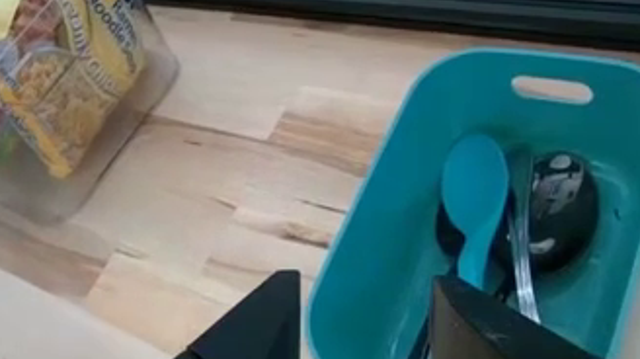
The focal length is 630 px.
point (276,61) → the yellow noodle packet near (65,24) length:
13 cm
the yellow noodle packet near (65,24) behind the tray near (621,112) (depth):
9 cm
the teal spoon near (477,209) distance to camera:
28 cm
